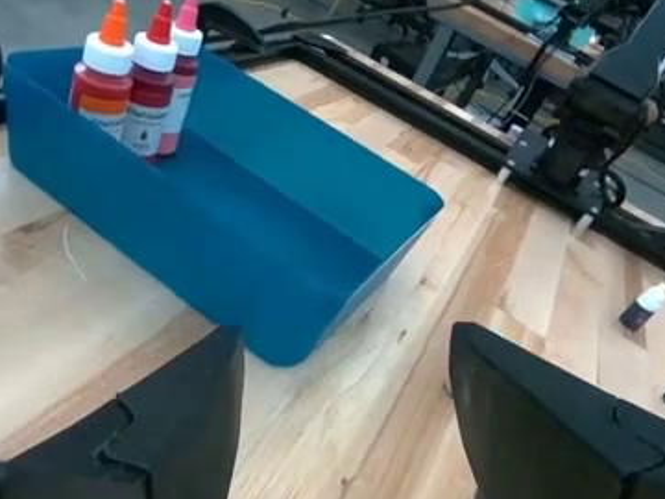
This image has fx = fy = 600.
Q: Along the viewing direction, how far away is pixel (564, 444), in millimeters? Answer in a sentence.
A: Pixel (564, 444) sits 70 millimeters from the camera.
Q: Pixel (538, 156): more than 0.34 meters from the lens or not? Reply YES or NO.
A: YES
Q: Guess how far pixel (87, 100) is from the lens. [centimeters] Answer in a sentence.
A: Pixel (87, 100) has a depth from the camera of 34.7 centimeters.
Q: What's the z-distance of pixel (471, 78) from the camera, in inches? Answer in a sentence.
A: The z-distance from the camera to pixel (471, 78) is 123.5 inches.
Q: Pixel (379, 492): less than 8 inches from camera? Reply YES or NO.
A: NO
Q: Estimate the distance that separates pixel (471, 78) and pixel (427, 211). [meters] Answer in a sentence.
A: distance from pixel (471, 78) to pixel (427, 211) is roughly 2.907 meters
